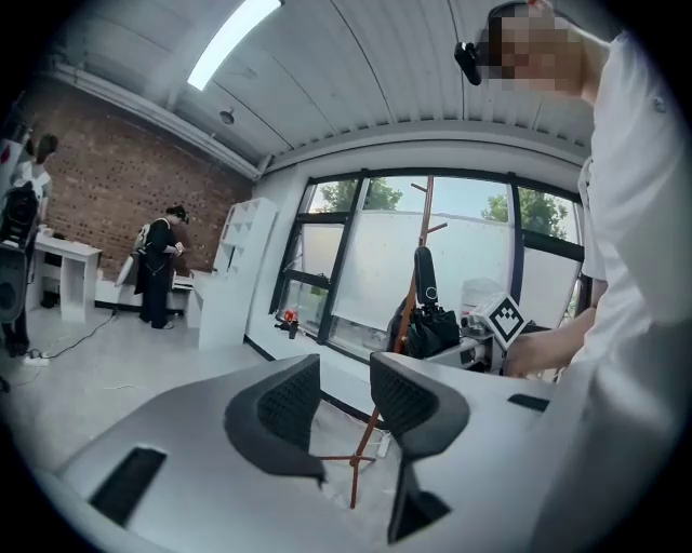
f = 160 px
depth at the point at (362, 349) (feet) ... 5
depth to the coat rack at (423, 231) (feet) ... 2
